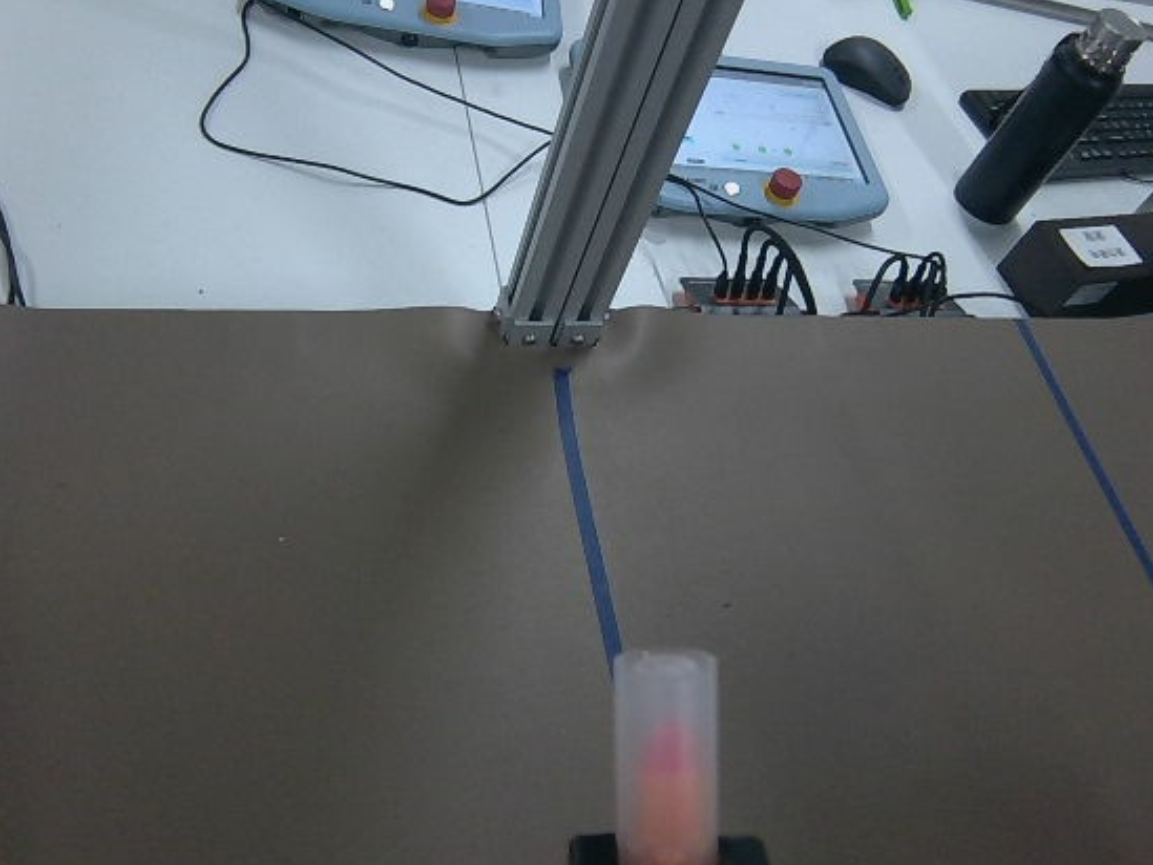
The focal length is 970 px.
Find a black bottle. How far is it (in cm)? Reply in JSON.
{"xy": [1076, 82], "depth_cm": 90.7}
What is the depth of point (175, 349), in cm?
56.5
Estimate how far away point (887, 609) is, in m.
0.593
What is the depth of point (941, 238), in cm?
99.8
